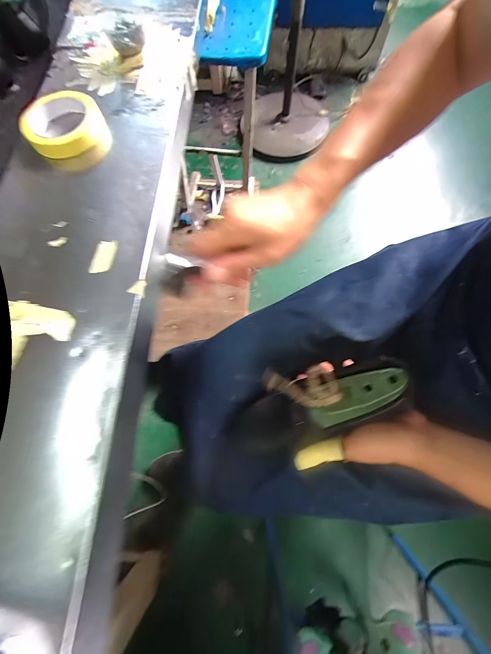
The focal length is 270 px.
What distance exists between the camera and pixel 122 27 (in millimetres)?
407

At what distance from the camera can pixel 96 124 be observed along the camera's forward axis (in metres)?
0.38

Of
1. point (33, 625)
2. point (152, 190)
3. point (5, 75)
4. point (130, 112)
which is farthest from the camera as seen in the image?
point (5, 75)

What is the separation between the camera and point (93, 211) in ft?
1.15

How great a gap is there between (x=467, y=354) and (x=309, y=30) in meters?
1.65

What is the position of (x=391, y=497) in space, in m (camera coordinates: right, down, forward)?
(0.185, 0.215, 0.343)

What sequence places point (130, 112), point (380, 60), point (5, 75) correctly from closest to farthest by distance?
point (130, 112) < point (5, 75) < point (380, 60)

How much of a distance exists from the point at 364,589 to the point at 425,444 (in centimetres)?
80.7

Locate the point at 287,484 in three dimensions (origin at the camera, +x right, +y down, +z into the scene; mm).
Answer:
(57, 211, 364)

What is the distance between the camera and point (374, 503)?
351 millimetres

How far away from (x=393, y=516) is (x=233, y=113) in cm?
179.2

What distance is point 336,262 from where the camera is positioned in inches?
45.40

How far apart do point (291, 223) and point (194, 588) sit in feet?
3.52

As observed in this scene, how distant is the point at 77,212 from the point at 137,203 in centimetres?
7.6

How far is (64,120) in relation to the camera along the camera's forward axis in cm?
40.4

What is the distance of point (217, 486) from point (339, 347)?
0.25 m

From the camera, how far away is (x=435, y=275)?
36.0 centimetres

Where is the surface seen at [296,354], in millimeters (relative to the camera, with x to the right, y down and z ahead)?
(72, 39, 386)

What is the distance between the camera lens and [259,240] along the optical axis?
26.3 centimetres

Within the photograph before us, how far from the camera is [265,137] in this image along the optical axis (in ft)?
4.22

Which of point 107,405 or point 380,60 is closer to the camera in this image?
point 107,405

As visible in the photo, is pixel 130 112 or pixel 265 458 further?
pixel 130 112
